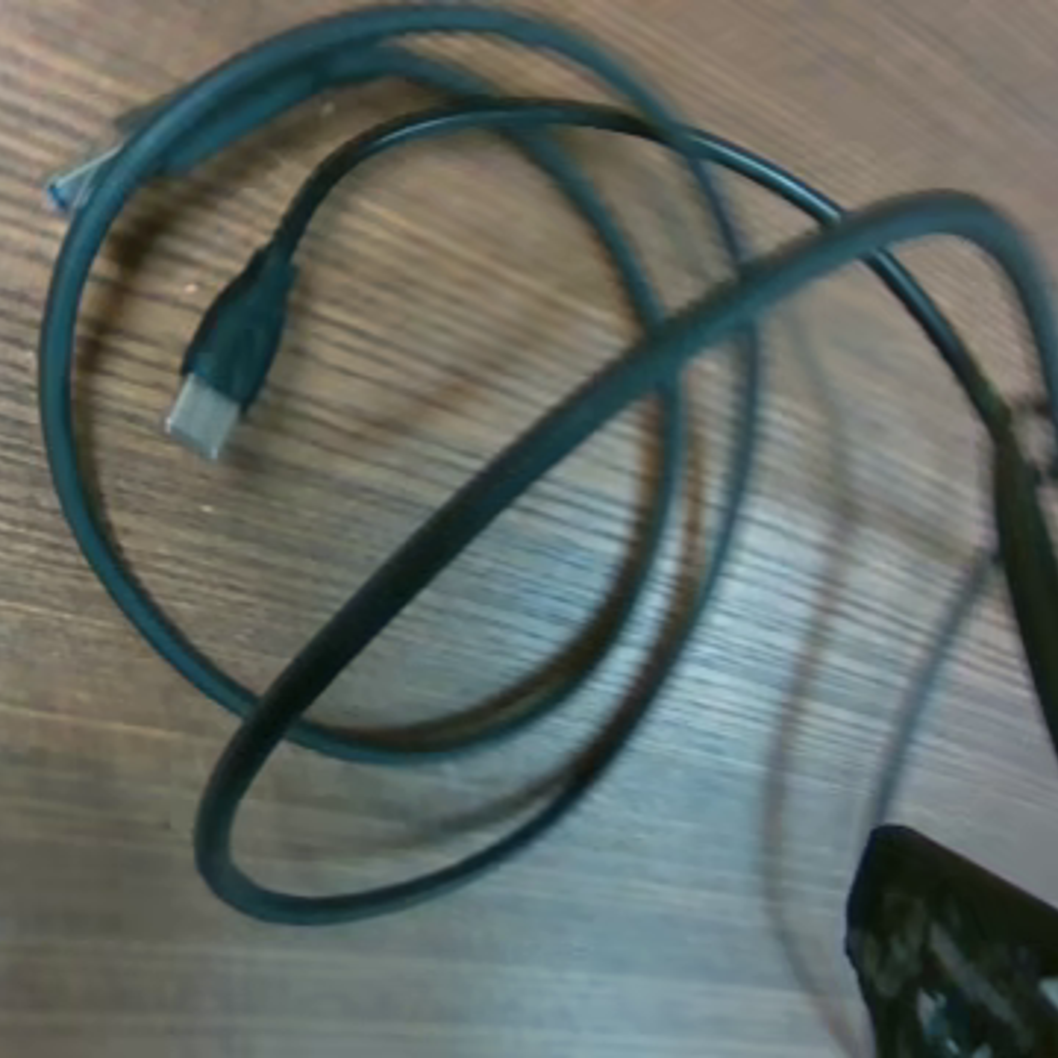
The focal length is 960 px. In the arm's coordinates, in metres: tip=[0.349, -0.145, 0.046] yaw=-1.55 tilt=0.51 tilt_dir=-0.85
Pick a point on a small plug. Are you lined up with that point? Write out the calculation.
Small plug: at (239, 333)
Spot straight below the gripper: (251, 698)
Gap right in the picture ≈ -0.005 m
Gap up in the picture ≈ 0.054 m
Picture right, in the arm's axes = (cos(yaw), sin(yaw)) = (cos(-1.55), sin(-1.55)) = (0.021, -1.000)
Picture up, in the arm's axes = (-sin(yaw), cos(yaw)) = (1.000, 0.021)
Move = gap right * picture right + gap up * picture up = -0.005 * (0.021, -1.000) + 0.054 * (1.000, 0.021) = (0.054, 0.006) m
New position = tip + move = (0.349, -0.145) + (0.054, 0.006) = (0.403, -0.139) m
Distance to move = sqrt(0.054^2 + 0.006^2) = 0.054 m
Lined up (within 0.02 m)? 0.054 >= 0.02, so no
